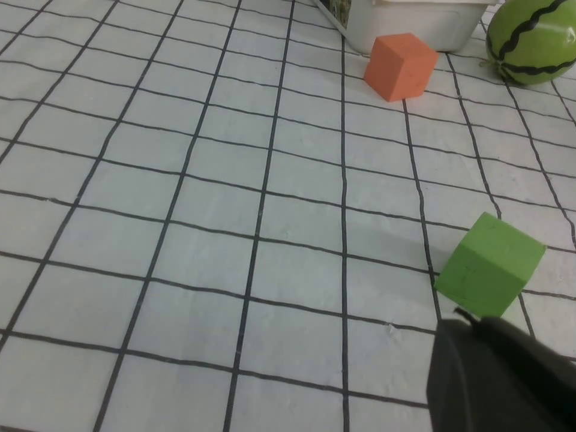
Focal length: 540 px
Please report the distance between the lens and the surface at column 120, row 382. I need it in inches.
8.3 inches.
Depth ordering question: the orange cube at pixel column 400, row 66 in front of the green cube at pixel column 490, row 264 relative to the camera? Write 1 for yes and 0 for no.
0
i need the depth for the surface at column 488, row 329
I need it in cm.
10.9 centimeters.
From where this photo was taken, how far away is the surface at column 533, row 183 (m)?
0.371 meters.
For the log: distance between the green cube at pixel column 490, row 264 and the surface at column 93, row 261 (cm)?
18.5 centimeters.
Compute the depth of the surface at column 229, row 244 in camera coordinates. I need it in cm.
27.5 centimeters.
